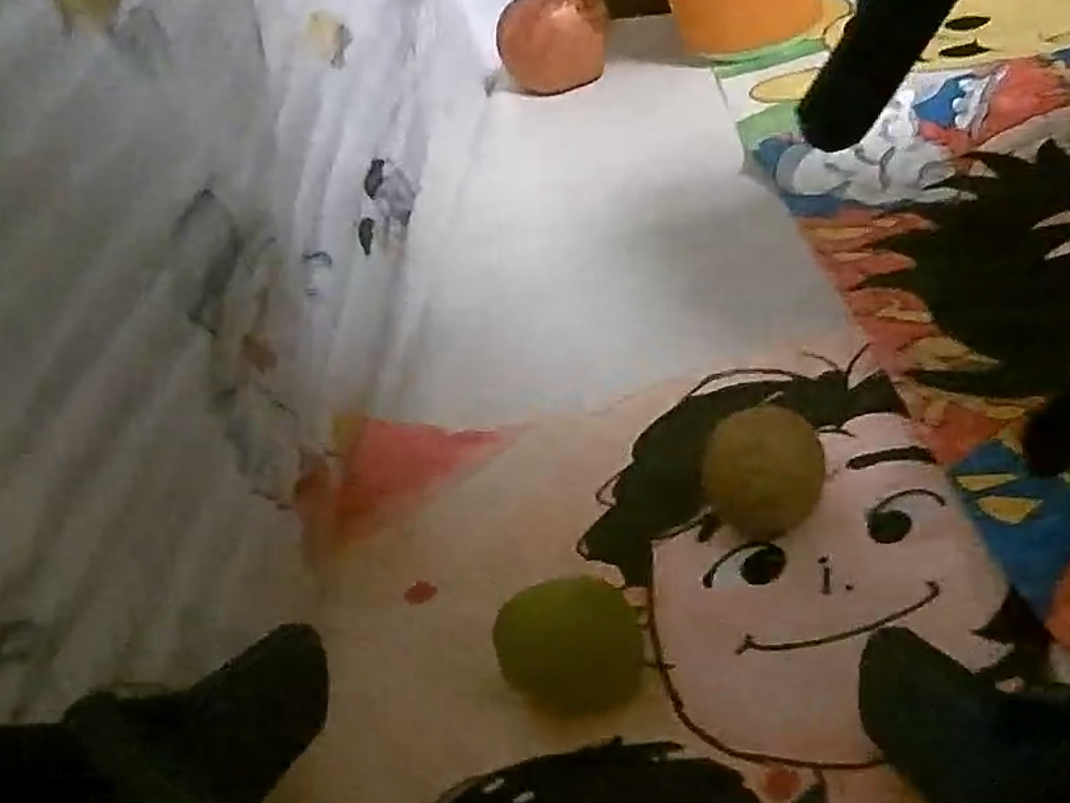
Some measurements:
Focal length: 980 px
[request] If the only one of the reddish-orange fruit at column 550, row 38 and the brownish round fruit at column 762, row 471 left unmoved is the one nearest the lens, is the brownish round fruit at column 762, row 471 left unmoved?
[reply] yes
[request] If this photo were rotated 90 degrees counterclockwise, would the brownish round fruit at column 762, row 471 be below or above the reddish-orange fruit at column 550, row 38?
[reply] above
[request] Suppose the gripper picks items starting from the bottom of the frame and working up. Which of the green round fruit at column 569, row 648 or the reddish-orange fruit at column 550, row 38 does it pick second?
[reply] the reddish-orange fruit
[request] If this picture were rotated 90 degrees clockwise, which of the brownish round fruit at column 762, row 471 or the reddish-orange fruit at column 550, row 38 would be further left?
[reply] the brownish round fruit
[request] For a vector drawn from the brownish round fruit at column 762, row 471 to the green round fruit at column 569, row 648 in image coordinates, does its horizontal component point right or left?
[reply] left
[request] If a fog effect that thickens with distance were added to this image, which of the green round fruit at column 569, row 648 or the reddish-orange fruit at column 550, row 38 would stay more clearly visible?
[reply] the green round fruit
